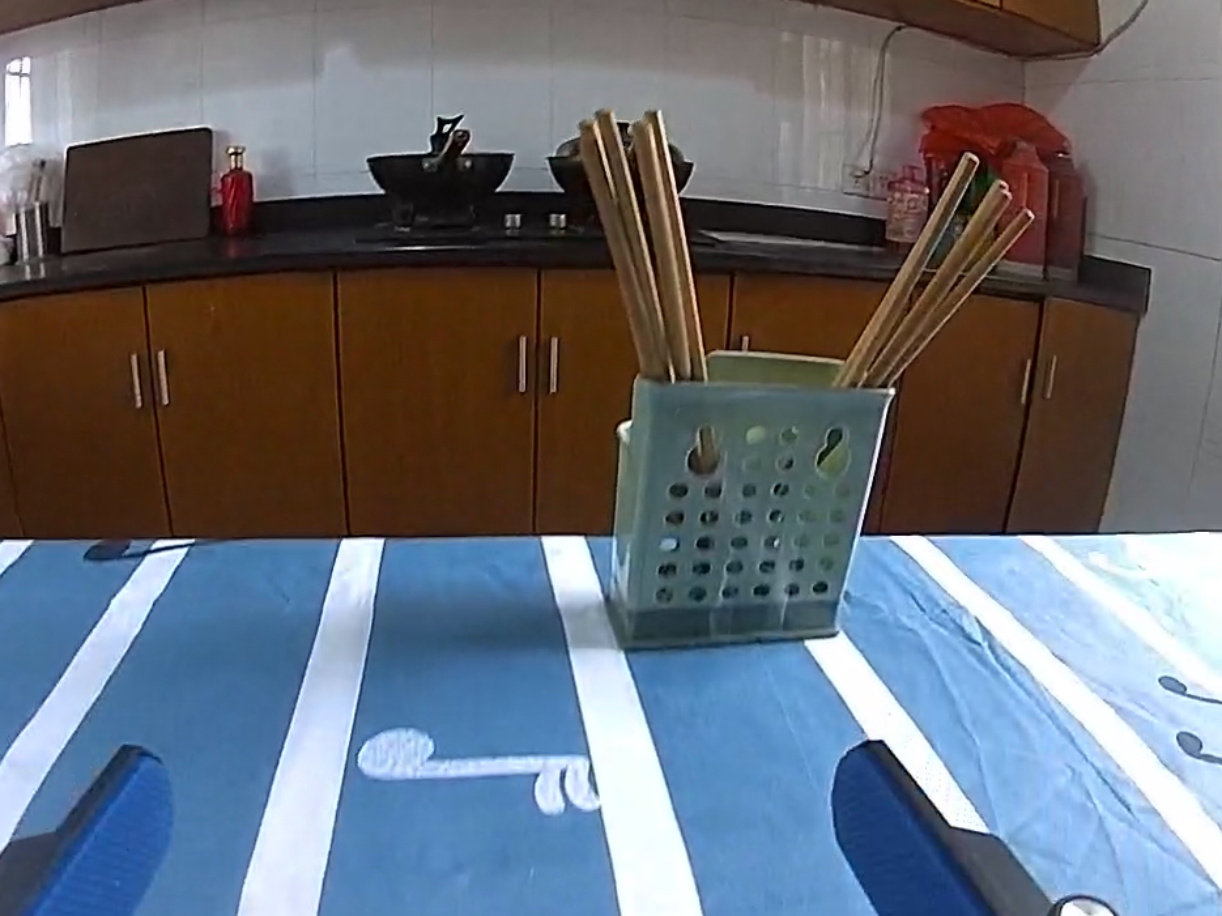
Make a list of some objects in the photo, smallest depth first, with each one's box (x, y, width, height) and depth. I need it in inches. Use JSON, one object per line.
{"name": "wooden chopstick", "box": [634, 111, 72, 269], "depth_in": 11.8}
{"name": "wooden chopstick", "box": [579, 120, 94, 262], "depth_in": 13.0}
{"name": "green plastic utensil holder", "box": [608, 352, 285, 295], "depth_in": 15.5}
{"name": "black wok", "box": [367, 152, 147, 64], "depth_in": 61.9}
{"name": "gas stove", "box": [357, 213, 363, 37], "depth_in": 61.9}
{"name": "red bottle", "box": [999, 141, 50, 133], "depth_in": 62.1}
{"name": "black wok", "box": [548, 142, 146, 81], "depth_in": 64.7}
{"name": "red plastic bag", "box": [920, 102, 152, 64], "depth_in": 67.1}
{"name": "dark cutting board", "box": [63, 127, 151, 127], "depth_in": 70.8}
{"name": "red bottle", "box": [218, 145, 36, 92], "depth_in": 71.3}

